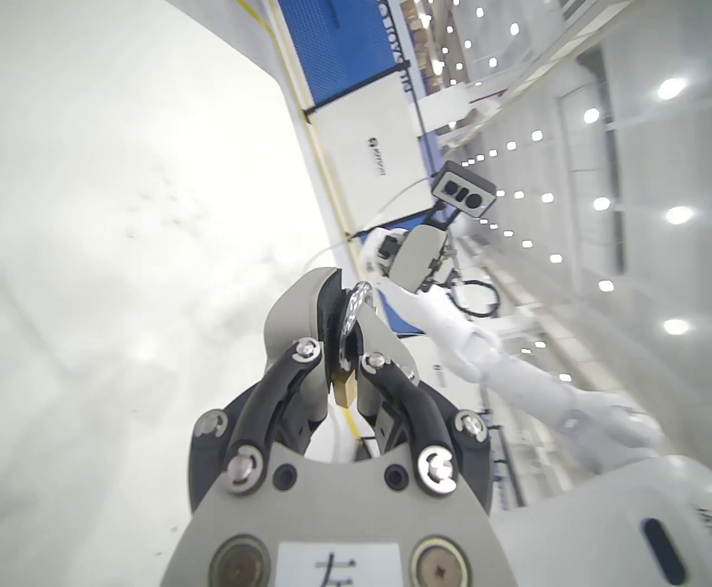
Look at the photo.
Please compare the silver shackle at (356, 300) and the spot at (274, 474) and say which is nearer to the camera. spot at (274, 474)
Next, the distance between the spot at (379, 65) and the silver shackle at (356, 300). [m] 3.05
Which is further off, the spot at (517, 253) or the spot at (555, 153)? spot at (517, 253)
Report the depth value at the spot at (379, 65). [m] 2.33
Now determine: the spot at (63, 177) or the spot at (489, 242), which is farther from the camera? spot at (489, 242)
